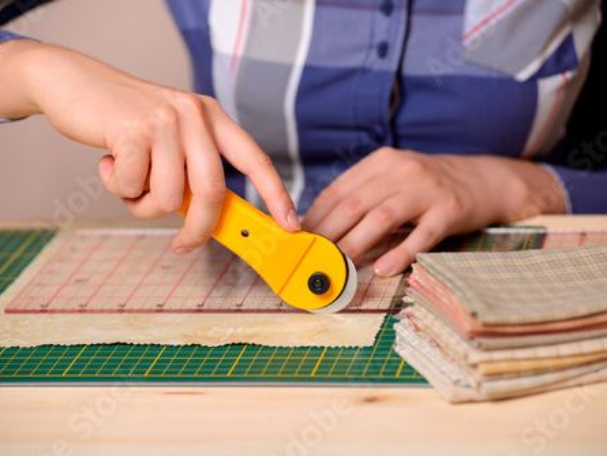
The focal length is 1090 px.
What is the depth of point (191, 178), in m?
0.669
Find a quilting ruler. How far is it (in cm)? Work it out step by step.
Location: (169, 279)
Edges: (36, 276), (398, 281)
Span in the image = √((398 - 36)² + (281 - 276)²) = 362 px
Actual span ≈ 25.5 cm
Distance from the camera = focal length · actual span / span in the image = 1090 · 25.5 / 362 = 76.8 cm
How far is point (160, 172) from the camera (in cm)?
66.4
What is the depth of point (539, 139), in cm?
95.0
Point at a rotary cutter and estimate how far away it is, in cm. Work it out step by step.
Location: (287, 257)
Edges: (187, 194), (351, 299)
Span in the image = √((351 - 187)² + (299 - 194)²) = 195 px
Actual span ≈ 12.4 cm
Distance from the camera = focal length · actual span / span in the image = 1090 · 12.4 / 195 = 69.3 cm
